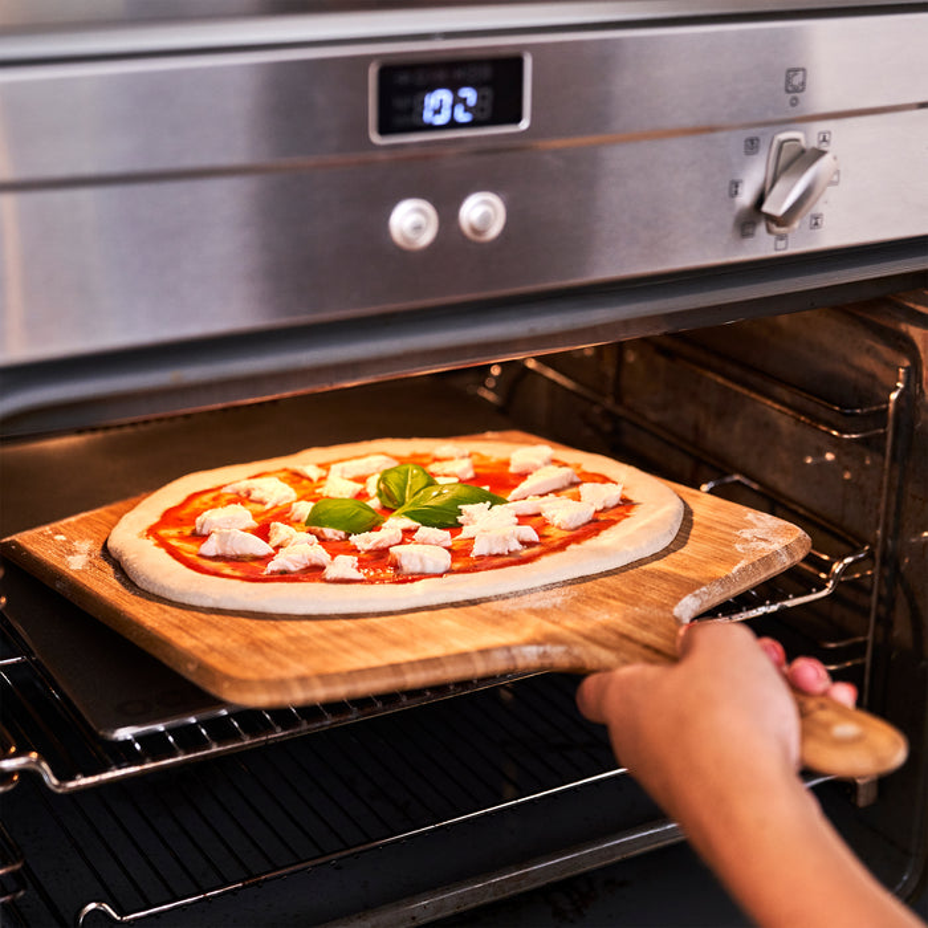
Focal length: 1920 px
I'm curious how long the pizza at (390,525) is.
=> 0.29 metres.
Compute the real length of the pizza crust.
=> 0.27 metres.
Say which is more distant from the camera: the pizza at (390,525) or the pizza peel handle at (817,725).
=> The pizza.
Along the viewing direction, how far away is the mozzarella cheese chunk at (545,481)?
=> 1.00 metres.
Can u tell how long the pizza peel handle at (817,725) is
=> 0.13 metres.
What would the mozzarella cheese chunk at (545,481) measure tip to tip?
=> 0.04 metres.
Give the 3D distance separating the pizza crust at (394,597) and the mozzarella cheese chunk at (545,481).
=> 0.16 metres.
